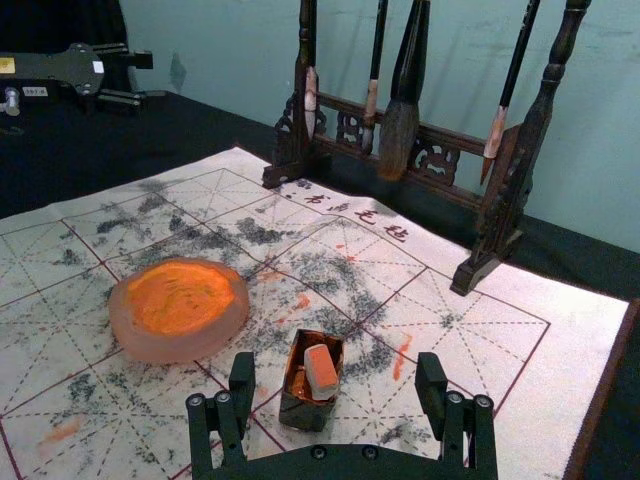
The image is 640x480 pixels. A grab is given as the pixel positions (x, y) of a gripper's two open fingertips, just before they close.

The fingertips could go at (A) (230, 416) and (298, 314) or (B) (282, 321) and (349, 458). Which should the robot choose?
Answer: B

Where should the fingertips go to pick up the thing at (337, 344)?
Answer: [[267, 368], [362, 385]]

